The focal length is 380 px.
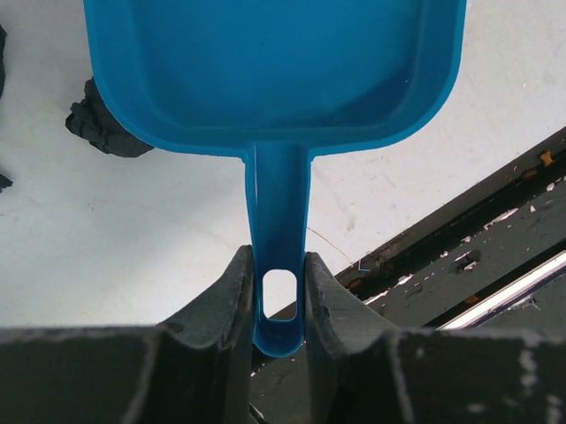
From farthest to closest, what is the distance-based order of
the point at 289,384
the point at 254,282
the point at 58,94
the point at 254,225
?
the point at 289,384 → the point at 58,94 → the point at 254,225 → the point at 254,282

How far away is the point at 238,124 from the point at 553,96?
0.208 m

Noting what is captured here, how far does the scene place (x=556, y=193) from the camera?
0.795ft

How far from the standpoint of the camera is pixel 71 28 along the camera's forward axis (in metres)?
0.197

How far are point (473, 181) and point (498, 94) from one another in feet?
0.175

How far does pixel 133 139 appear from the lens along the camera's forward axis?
0.637ft

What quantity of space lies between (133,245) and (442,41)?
0.631ft

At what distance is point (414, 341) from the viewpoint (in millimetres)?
33

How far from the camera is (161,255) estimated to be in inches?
9.10

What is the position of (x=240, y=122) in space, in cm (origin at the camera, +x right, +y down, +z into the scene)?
(-1.5, -3.2, 13.4)

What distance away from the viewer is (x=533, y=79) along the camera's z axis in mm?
225

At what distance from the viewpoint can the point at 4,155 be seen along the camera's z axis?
209 mm

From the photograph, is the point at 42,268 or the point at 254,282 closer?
the point at 254,282

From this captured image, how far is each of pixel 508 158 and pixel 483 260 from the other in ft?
0.222

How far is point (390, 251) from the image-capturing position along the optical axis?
0.812 ft

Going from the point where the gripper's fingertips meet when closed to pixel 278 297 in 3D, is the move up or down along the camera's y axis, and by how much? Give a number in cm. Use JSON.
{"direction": "down", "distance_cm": 3.7}

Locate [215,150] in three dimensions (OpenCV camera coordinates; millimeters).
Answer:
(-21, -19, 117)

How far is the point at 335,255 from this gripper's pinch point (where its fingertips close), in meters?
0.098

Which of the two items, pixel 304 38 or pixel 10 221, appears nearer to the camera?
pixel 304 38

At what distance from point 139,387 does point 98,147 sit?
19.0 centimetres

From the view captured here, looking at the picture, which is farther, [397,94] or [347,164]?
[347,164]

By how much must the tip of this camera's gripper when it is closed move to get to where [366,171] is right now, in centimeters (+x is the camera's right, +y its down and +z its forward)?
(5.0, -4.3, 8.1)

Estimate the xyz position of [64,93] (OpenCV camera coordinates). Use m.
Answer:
(-0.117, -0.064, 0.204)

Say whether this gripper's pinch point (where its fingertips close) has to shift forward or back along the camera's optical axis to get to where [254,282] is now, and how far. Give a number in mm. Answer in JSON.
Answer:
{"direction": "back", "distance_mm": 44}

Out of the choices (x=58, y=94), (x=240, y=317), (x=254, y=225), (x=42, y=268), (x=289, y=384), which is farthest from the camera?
(x=289, y=384)

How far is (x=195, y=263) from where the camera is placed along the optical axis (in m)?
0.234

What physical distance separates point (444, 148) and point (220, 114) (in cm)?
15.5
